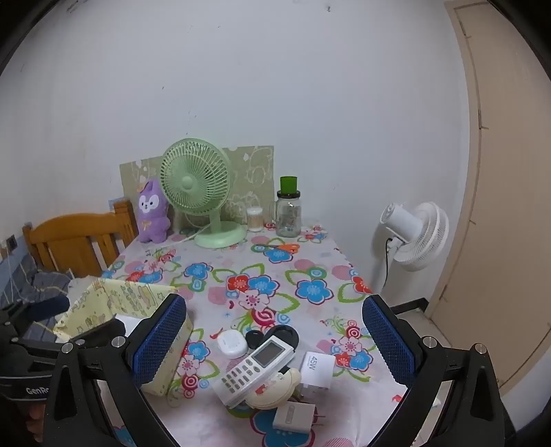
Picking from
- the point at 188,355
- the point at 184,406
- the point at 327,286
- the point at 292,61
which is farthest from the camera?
the point at 292,61

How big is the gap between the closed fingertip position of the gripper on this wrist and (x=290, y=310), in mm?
280

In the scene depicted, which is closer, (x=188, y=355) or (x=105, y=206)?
(x=188, y=355)

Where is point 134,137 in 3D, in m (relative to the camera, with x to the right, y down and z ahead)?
(-0.514, -0.362, 0.595)

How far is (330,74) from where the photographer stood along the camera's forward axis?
579 mm

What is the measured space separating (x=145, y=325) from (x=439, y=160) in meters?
1.168

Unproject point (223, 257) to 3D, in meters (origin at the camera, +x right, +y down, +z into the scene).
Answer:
(-0.138, 0.060, 0.570)

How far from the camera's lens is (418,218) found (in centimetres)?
67.2

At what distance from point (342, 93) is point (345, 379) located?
83.0 cm

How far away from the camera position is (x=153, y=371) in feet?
0.214

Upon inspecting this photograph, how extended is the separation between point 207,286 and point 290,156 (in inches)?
20.15

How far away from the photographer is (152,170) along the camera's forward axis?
660 millimetres

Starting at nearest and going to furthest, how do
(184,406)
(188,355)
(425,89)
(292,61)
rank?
1. (184,406)
2. (188,355)
3. (292,61)
4. (425,89)

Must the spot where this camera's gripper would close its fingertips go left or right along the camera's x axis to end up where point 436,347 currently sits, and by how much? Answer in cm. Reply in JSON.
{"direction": "right", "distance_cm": 6.4}

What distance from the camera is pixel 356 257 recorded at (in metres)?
0.915

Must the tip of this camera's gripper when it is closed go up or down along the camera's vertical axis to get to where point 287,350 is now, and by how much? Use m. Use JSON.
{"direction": "down", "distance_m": 0.116}

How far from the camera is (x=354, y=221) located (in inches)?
32.99

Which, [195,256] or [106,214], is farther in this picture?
[106,214]

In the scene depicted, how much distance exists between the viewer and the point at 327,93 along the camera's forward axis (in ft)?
2.009

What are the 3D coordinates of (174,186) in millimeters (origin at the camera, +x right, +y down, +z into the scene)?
(-262, -131, 508)

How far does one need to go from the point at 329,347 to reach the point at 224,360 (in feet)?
0.552

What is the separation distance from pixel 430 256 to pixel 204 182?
0.748m

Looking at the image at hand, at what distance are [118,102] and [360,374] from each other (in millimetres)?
1041

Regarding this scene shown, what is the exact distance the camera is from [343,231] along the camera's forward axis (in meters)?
0.852

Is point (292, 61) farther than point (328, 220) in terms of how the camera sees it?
No

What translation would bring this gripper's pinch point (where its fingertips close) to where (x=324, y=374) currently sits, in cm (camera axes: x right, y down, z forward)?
(6.7, 15.0, 10.6)

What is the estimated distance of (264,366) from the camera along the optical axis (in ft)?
0.779
